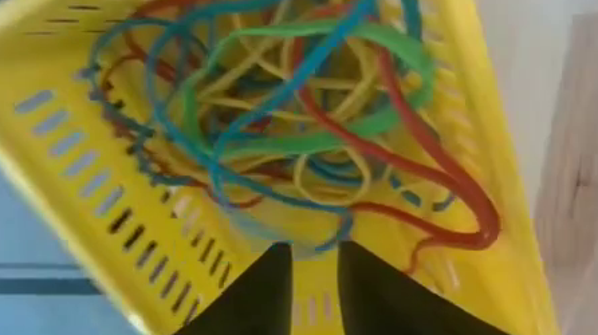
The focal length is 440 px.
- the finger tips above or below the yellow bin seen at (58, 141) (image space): Below
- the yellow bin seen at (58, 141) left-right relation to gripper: Left
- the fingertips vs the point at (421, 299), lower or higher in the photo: Higher
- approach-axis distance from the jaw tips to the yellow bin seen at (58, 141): 2.5 cm
